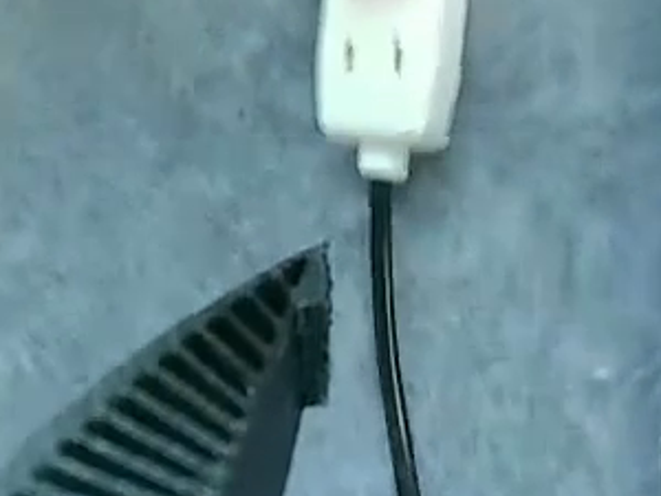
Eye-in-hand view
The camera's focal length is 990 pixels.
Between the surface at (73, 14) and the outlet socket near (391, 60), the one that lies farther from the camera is the surface at (73, 14).
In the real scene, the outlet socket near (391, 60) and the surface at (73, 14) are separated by 10.6cm, point to point.
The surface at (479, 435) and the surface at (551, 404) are 1.8cm apart.
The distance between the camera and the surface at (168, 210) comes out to 26.1cm.
